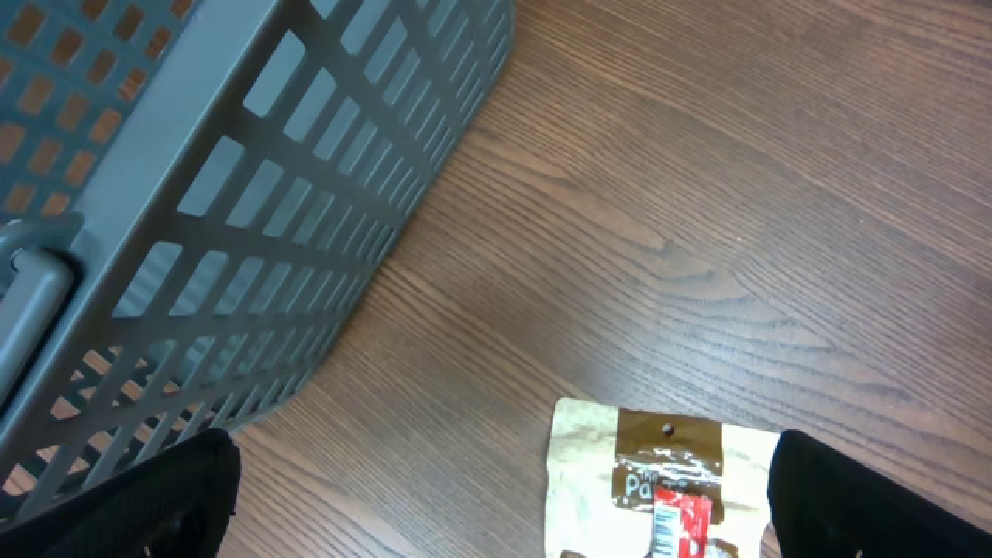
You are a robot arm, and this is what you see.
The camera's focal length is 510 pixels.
For the fingers to line up with the grey plastic lattice basket located at <233, 130>, the hand should shift 0.07 m to the left.
Only counting the approach direction, the grey plastic lattice basket located at <233, 130> is forward of the fingertip plane by 0.08 m.
In my own camera frame, to point at the grey plastic lattice basket located at <233, 130> I have to go up.
